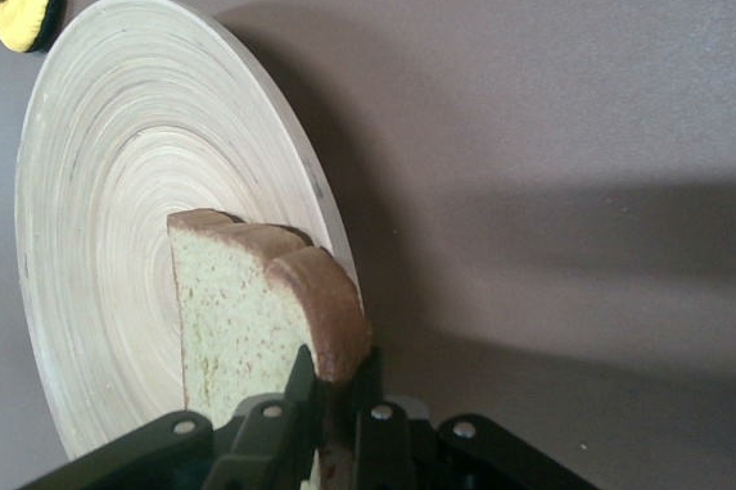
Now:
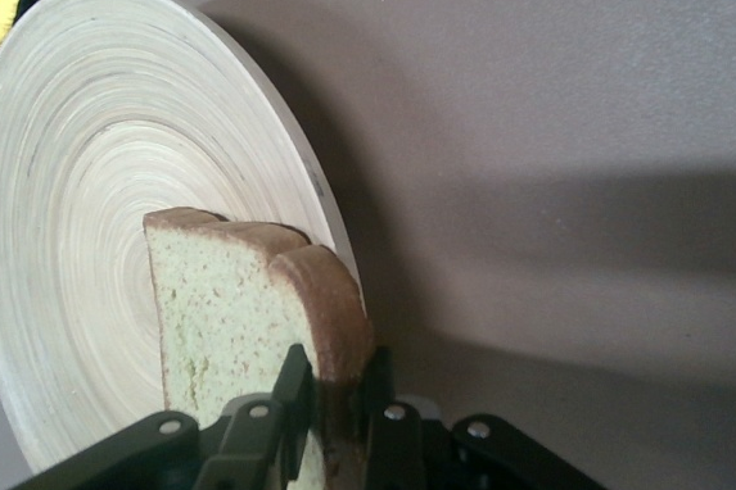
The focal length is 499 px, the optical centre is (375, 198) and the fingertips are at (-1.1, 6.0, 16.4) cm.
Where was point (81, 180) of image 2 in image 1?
[116, 183]
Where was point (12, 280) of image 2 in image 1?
[56, 278]
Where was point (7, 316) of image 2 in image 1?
[51, 312]
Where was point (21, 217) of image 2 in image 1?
[64, 219]
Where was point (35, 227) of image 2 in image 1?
[76, 229]
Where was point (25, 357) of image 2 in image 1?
[66, 351]
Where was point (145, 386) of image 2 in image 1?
[170, 383]
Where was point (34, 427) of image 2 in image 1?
[72, 418]
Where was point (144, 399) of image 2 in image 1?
[169, 395]
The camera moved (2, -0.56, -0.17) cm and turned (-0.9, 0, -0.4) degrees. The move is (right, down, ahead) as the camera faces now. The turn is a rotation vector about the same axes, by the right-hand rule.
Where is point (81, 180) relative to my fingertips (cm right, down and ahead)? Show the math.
In image 1: (116, 183)
Lens distortion: small
Corrected for the turn = (116, 183) rotated by (0.9, 0, 0.4) degrees = (116, 173)
Disparity in x = 116 − 81 = 35 px
Pixels from centre = 116 − 375 = -259 px
Depth = (focal length × move right − pixels from centre × move ahead) / disparity = (499 × 2 − (-259) × (-0.17)) / 35 = (998 − 44.03) / 35 = 953.97 / 35 = 27.3 cm
Right of the camera ≈ -16.3 cm
Down from the camera ≈ -1.0 cm
Offset = (right, down, depth) − fingertips = (-16.3, -1.0, 27.3) − (-1.1, 6.0, 16.4) = (-15.2, -7.0, 10.9) cm
Between the fingers? no
